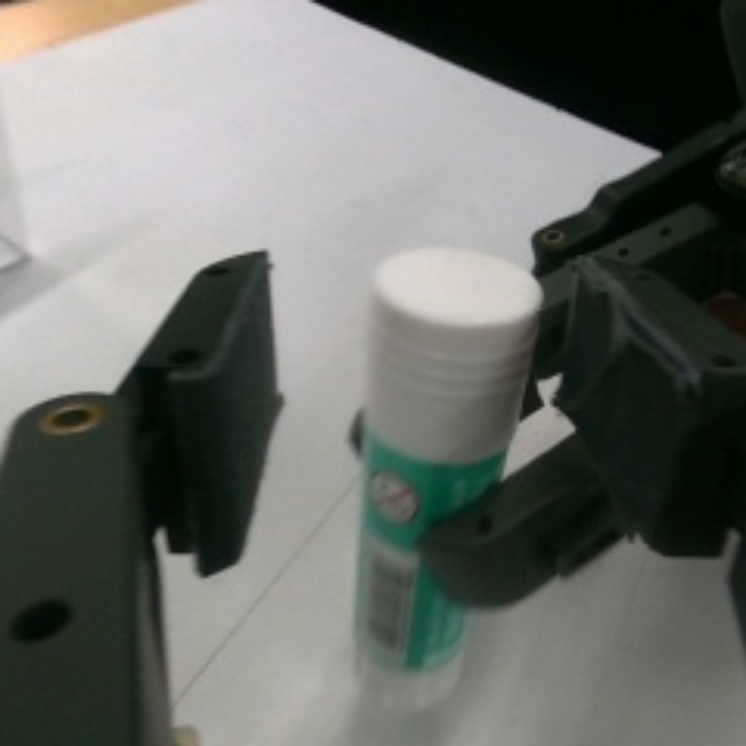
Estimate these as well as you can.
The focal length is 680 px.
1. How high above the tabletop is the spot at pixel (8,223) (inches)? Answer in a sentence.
Its height is 0.7 inches.
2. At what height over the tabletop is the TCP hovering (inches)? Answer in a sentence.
The tips are 4.4 inches up.
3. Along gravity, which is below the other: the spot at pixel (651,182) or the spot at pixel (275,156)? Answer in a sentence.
It's the spot at pixel (275,156).
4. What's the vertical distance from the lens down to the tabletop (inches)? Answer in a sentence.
It's 7.2 inches up.
